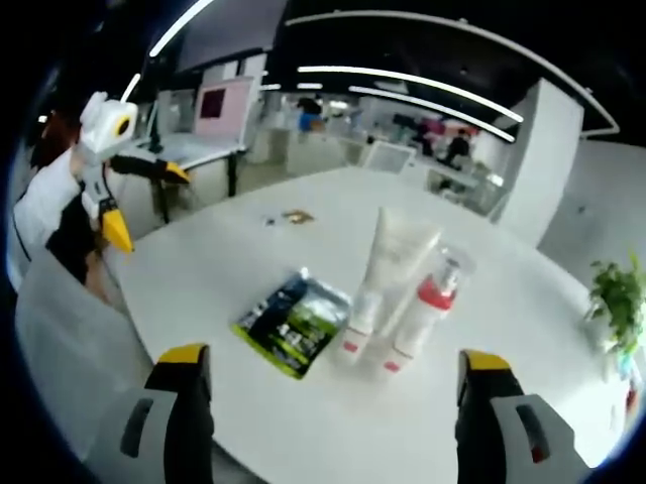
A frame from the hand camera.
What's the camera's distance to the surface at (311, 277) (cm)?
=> 36.1
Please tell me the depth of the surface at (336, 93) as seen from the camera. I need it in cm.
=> 319.0
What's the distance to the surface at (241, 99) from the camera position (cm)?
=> 49.7
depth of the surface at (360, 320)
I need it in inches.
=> 7.4
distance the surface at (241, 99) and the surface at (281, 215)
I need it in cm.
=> 41.7
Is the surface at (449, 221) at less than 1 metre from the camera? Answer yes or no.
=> Yes
